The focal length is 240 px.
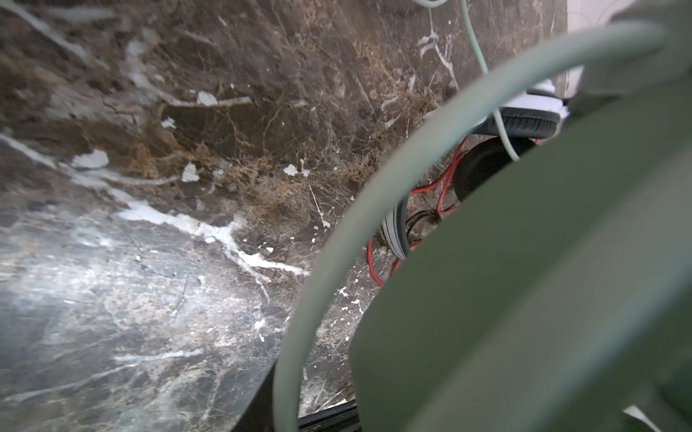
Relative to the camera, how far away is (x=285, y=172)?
174 millimetres

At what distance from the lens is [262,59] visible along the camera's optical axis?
145mm

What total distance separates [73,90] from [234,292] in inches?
5.06

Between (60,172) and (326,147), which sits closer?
(60,172)

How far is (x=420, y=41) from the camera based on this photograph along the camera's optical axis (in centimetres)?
22.6

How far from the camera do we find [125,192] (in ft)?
0.400

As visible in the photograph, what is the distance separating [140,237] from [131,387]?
0.298 feet

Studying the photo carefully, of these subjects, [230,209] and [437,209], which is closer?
[230,209]

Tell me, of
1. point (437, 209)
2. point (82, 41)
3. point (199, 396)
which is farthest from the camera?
point (437, 209)

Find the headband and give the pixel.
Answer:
(524,299)

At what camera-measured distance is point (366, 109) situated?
0.206m

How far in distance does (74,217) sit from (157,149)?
0.151 ft

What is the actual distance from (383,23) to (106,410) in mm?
309

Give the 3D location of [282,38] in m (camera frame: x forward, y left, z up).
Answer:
(0.149, 0.037, 0.102)

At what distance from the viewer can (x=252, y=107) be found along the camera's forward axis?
0.149 metres

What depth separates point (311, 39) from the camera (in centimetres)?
16.1

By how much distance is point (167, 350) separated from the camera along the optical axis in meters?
0.155

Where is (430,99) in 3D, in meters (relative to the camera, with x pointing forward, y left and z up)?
(0.259, -0.094, 0.117)
